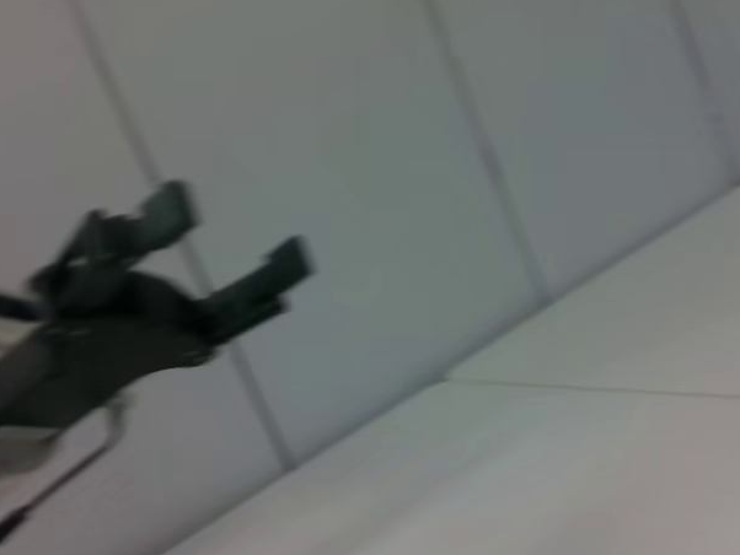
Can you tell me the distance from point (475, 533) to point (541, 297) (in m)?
0.493

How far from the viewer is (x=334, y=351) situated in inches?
31.46

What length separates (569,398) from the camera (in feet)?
2.071

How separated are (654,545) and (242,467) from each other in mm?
456

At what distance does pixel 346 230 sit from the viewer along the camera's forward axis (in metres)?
0.810

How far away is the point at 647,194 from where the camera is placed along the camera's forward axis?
99.6cm

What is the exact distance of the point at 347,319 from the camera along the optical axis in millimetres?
807

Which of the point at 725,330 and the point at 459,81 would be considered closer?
the point at 725,330

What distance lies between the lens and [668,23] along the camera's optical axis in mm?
1012

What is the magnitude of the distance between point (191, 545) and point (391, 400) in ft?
0.841

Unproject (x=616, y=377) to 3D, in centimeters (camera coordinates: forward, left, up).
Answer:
(63.0, -20.8, -8.5)

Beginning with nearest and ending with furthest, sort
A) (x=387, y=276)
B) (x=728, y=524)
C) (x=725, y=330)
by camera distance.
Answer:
(x=728, y=524) → (x=725, y=330) → (x=387, y=276)

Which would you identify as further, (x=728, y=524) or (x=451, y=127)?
(x=451, y=127)

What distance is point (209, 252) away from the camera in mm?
741

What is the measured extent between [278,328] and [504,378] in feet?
0.777

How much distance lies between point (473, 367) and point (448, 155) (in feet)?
0.815

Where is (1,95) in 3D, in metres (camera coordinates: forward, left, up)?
(0.665, 0.324, 0.161)

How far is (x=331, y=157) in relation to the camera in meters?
0.804

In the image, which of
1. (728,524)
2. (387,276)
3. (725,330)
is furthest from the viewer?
(387,276)

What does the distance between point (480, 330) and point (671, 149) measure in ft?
1.264

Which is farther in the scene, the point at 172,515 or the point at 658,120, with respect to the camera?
the point at 658,120

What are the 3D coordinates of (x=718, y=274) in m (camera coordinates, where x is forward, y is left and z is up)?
(0.765, -0.357, 0.003)

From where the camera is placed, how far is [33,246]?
2.186 ft
